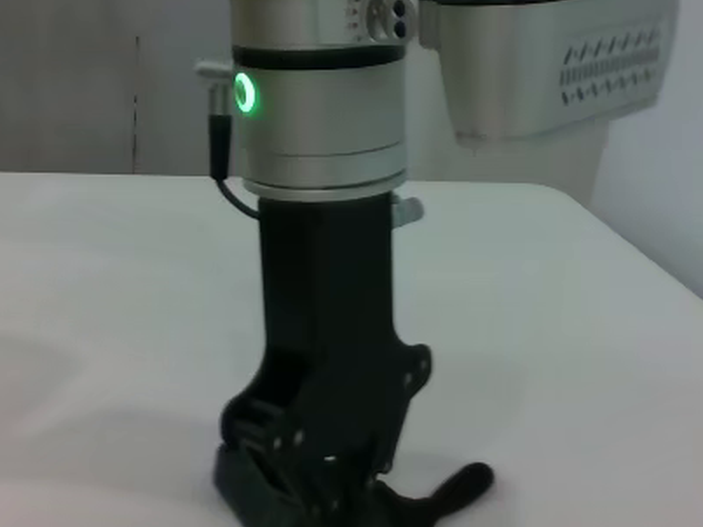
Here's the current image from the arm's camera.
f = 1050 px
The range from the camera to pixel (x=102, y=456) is 47.6 centimeters.
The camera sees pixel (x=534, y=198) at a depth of 85.6 centimeters.
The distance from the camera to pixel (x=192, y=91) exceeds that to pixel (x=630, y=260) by 84.2 centimeters.
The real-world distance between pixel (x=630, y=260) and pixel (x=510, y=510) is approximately 33.6 centimeters.
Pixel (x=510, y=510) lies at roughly 47.7 centimeters from the camera.
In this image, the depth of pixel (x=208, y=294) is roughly 62.9 centimeters.
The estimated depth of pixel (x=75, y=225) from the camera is 69.3 centimeters.
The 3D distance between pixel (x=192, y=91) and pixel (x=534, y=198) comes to 87.1 centimeters.
